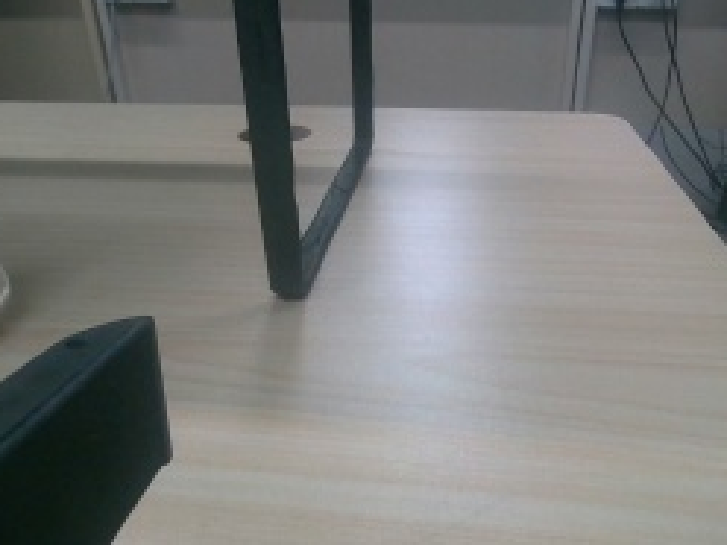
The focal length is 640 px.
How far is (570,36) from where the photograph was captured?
1.442m

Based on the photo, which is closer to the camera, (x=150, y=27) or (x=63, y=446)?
(x=63, y=446)

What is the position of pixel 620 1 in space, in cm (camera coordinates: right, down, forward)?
(56.8, -59.9, 138.1)

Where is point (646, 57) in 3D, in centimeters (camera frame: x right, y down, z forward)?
(65.9, -50.1, 144.7)

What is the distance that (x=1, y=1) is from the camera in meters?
1.611

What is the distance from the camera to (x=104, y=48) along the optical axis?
1.622 metres

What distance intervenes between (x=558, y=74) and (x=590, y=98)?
0.334ft

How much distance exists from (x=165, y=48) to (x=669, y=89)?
4.003 ft

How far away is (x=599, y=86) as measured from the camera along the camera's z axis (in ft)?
4.913

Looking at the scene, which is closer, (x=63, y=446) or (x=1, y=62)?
(x=63, y=446)

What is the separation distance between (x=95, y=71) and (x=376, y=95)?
708 millimetres

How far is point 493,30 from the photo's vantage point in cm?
146.5

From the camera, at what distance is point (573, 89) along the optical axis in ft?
4.895

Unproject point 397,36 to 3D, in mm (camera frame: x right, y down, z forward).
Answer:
(82, -551, 1505)

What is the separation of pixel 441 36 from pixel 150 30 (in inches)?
27.49

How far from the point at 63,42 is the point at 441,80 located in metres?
0.931

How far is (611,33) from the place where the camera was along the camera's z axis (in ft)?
4.703

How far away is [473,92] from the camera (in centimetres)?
154.3

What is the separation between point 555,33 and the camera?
144.5 cm

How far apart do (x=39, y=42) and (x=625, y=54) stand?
1.416 meters
